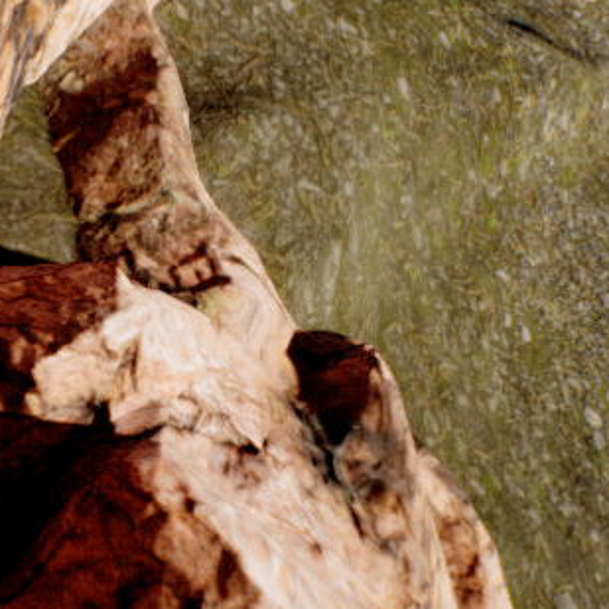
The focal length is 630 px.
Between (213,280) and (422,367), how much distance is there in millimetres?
13514

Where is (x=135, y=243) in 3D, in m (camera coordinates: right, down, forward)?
(-4.88, -1.67, 17.52)

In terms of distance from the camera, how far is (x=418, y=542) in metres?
17.4

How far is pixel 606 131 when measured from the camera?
187 feet

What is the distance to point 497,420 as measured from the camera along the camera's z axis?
30.6 meters

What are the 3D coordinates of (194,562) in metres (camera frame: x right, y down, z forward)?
(-1.60, 3.71, 8.58)

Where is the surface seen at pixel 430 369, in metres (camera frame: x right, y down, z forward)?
(5.27, 3.01, 28.66)

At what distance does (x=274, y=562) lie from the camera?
949 centimetres

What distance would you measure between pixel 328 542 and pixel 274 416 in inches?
159

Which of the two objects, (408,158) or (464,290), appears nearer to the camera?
(408,158)

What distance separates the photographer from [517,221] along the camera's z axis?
40.5 meters

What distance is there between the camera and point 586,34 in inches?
2532

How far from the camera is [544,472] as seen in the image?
101 feet

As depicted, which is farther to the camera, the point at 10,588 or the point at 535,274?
the point at 535,274

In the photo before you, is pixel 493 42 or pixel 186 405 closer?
pixel 186 405

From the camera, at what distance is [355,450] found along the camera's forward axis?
18.6m

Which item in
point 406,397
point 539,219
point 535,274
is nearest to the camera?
point 406,397

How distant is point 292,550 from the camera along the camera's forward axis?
12.9m

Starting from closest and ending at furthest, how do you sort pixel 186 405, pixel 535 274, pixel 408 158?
pixel 186 405
pixel 408 158
pixel 535 274

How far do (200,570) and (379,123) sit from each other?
966 inches

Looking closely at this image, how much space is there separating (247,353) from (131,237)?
4.68 m

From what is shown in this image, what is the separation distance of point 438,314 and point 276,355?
13170 mm

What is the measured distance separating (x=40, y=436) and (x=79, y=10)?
14.7 meters
